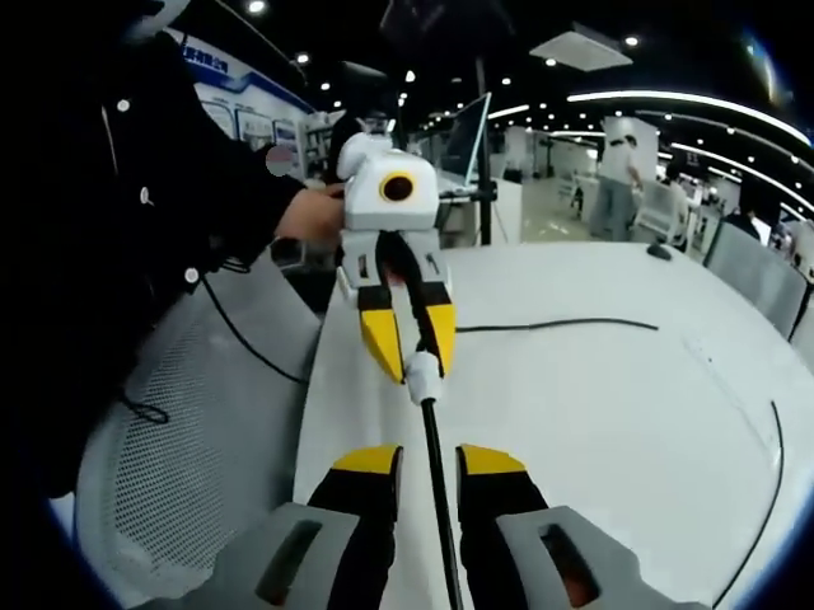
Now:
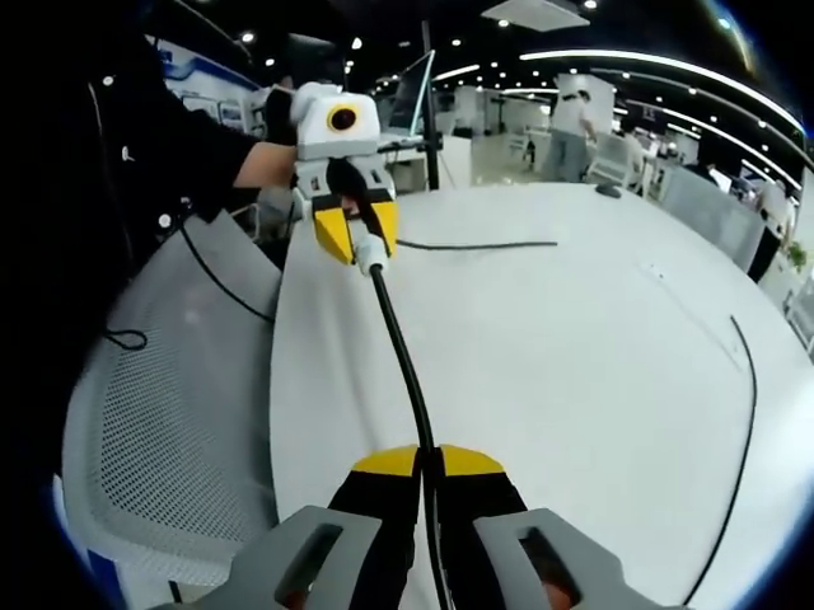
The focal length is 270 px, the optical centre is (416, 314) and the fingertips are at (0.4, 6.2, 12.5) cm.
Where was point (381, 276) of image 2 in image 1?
[433, 411]
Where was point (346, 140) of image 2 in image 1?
[400, 212]
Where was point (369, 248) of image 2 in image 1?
[422, 373]
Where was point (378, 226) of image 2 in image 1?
[432, 337]
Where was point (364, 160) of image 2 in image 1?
[419, 237]
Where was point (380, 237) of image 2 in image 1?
[435, 353]
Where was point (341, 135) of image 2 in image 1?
[395, 206]
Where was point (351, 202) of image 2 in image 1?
[400, 282]
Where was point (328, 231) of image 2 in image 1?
[376, 341]
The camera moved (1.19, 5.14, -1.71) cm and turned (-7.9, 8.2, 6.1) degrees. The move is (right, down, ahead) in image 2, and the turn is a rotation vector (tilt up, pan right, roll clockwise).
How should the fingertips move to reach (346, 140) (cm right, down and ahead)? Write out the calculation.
Match in image 1: (400, 212)
Lens distortion: too large to triangulate
Estimated depth ≈ 20.2 cm
Right of the camera ≈ -6.3 cm
Down from the camera ≈ -15.9 cm
From the fingertips = (right, down, depth) − fingertips = (-6.3, -15.9, 20.2) − (0.4, 6.2, 12.5) = (-6.7, -22.1, 7.7) cm
If I closed now, would that point be between the fingertips? no
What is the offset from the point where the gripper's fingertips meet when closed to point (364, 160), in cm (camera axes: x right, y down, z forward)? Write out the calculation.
Match in image 1: (419, 237)
Lens distortion: too large to triangulate
Estimated depth ≈ 22.3 cm
Right of the camera ≈ -4.9 cm
Down from the camera ≈ -14.7 cm
From the fingertips = (right, down, depth) − fingertips = (-4.9, -14.7, 22.3) − (0.4, 6.2, 12.5) = (-5.3, -20.9, 9.8) cm
If I closed now, would that point be between the fingertips? no
